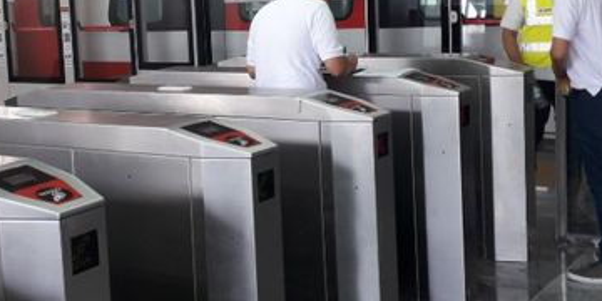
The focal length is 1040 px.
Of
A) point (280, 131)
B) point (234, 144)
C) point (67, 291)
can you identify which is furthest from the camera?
point (280, 131)

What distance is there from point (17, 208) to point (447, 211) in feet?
9.49

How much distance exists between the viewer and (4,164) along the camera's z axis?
9.92ft

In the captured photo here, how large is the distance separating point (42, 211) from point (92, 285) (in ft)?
0.86

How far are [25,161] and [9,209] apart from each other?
0.95ft

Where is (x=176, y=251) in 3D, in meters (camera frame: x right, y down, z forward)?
(-0.47, 0.38, 3.90)

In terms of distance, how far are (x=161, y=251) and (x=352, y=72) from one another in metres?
1.97

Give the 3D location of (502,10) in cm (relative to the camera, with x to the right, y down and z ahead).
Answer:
(163, -113, 846)

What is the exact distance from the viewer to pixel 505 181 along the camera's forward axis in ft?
19.8

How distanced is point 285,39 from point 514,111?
148 centimetres

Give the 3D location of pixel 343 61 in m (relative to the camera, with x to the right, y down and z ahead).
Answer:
(0.22, -0.45, 5.28)

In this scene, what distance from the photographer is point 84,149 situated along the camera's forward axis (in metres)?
3.94

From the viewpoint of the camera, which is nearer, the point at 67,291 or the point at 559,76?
the point at 67,291

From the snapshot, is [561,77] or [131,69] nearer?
[561,77]

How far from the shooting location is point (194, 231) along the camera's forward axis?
12.5 ft

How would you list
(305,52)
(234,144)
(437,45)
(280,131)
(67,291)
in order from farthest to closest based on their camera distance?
(437,45), (305,52), (280,131), (234,144), (67,291)

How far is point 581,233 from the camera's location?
6551mm

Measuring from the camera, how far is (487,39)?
860 cm

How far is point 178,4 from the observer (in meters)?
10.0

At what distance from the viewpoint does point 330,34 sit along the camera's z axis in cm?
524

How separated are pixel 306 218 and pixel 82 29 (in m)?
7.19

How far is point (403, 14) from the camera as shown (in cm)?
890

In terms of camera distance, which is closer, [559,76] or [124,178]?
[124,178]
